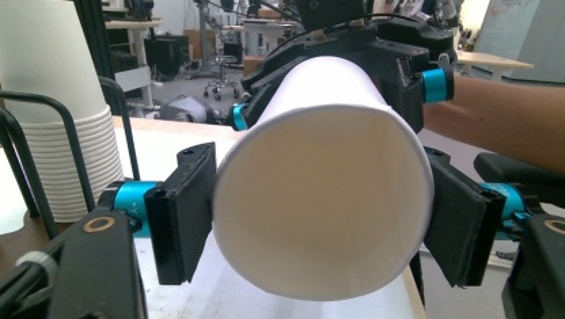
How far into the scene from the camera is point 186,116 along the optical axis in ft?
6.231

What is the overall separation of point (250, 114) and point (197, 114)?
1.861 meters

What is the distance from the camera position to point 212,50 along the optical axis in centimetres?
428.2

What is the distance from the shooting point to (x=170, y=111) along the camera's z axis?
6.361ft

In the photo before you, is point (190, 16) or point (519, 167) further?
point (190, 16)

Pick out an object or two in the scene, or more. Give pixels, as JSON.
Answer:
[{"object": "cup", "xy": [321, 166]}]

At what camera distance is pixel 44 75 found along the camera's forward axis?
0.737 ft

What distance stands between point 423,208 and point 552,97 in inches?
11.93

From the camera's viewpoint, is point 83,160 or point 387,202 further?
point 83,160

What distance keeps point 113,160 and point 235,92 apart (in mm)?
3277

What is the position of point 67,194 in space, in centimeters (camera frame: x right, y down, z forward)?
(-18.9, 3.1, 25.7)

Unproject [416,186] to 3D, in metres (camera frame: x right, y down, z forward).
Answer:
(0.038, 0.008, 0.083)

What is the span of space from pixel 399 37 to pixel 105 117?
9.92 inches

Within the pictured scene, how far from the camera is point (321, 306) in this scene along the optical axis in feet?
0.717

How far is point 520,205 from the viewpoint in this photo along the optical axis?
77mm

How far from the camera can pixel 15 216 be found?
29.4 cm

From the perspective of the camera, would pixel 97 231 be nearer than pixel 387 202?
Yes

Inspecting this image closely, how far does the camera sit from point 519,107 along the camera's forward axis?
284 millimetres
